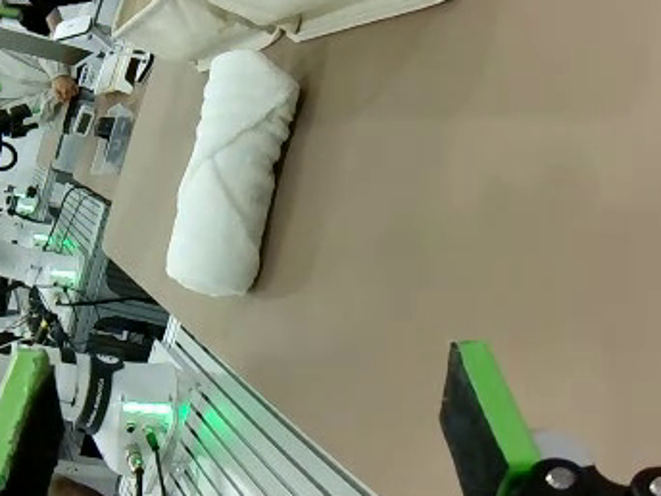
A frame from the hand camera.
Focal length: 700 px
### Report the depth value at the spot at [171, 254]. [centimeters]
About 59.9 cm.

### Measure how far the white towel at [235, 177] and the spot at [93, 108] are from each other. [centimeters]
Roughly 249.4 cm in a straight line.

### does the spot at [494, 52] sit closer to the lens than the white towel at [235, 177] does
yes

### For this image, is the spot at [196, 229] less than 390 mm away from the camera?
no

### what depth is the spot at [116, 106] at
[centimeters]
Depth: 229.8 cm.

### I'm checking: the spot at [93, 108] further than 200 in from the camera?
no

